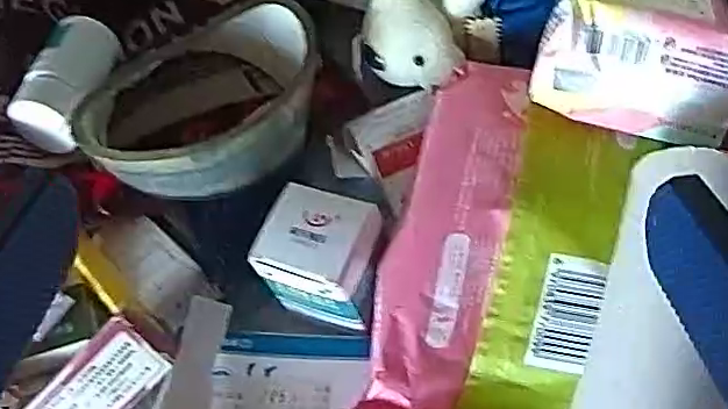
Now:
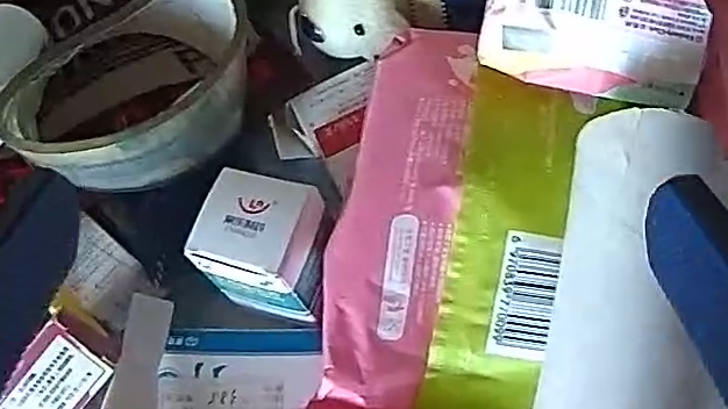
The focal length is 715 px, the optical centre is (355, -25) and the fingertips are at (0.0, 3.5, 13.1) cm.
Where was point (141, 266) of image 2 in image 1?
[201, 270]
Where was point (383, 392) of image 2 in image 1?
[426, 395]
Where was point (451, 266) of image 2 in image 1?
[497, 283]
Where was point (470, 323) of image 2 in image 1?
[511, 336]
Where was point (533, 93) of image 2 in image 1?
[579, 129]
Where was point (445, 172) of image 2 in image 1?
[497, 196]
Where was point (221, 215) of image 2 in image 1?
[286, 226]
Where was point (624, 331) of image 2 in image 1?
[658, 349]
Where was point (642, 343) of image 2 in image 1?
[673, 360]
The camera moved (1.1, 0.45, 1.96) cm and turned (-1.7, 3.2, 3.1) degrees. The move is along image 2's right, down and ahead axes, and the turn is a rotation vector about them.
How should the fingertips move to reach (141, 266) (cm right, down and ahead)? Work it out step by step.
In image 1: (201, 270)
Lens distortion: too large to triangulate
Depth ≈ 25.1 cm
Right of the camera ≈ -8.3 cm
Down from the camera ≈ 11.2 cm
Offset = (right, down, depth) - fingertips = (-8.3, 11.2, 25.1) - (0.0, 3.5, 13.1) = (-8.3, 7.7, 12.0) cm
Between the fingers? no
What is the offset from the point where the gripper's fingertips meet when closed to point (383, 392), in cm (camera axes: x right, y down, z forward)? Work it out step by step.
In image 1: (426, 395)
Lens distortion: too large to triangulate
Depth ≈ 18.6 cm
Right of the camera ≈ 0.8 cm
Down from the camera ≈ 12.4 cm
Offset = (right, down, depth) - fingertips = (0.8, 12.4, 18.6) - (0.0, 3.5, 13.1) = (0.8, 8.9, 5.5) cm
Between the fingers? no
